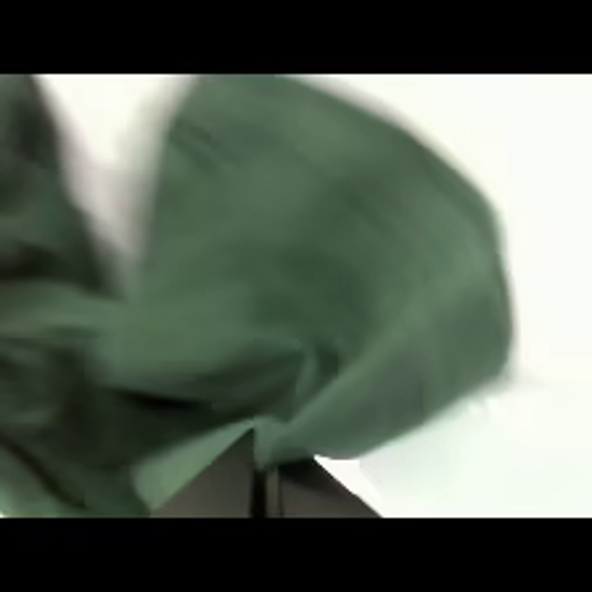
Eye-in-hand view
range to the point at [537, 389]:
22.1 centimetres
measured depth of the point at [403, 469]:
26.5 centimetres
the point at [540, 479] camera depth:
23.0 centimetres
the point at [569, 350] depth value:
21.2 centimetres
